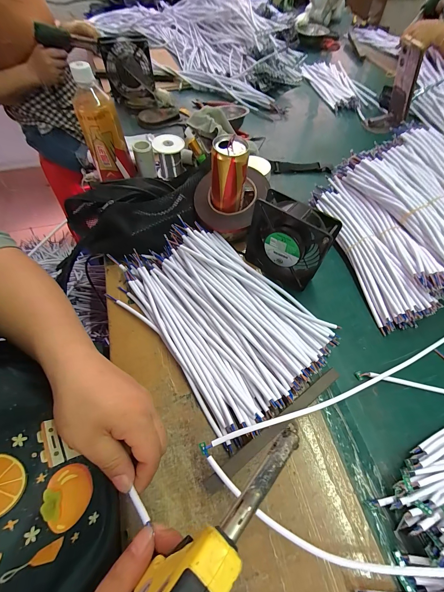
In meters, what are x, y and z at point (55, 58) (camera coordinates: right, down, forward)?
(-0.496, -0.702, 0.845)

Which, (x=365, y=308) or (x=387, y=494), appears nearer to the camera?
(x=387, y=494)

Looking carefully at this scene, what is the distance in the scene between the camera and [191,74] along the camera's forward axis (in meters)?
0.868

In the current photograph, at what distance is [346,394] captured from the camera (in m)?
0.303

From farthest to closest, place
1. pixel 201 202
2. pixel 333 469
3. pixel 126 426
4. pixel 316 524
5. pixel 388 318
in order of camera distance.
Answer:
pixel 201 202 → pixel 388 318 → pixel 333 469 → pixel 316 524 → pixel 126 426

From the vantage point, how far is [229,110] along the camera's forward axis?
28.41 inches

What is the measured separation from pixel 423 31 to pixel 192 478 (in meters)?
1.428

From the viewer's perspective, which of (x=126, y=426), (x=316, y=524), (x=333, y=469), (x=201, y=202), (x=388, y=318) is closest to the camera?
(x=126, y=426)

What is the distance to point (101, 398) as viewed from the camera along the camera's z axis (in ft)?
0.677

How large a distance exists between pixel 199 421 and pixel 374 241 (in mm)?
407

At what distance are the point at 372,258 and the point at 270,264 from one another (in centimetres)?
17.5

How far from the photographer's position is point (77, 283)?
67.2 centimetres

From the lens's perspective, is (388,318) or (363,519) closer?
(363,519)

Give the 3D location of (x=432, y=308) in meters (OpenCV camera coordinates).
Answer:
(0.321, 0.022, 0.369)

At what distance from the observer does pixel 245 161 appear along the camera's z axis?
395 mm

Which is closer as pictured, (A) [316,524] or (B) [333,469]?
(A) [316,524]

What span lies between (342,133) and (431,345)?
25.91 inches

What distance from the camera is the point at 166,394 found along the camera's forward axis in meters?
0.326

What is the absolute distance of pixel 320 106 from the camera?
0.801 metres

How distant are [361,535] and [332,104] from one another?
101.4 cm

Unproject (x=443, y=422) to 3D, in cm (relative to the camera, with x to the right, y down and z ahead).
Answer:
(29.1, 16.8, 30.4)

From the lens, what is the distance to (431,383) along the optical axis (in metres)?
0.334

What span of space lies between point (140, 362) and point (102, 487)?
149 millimetres
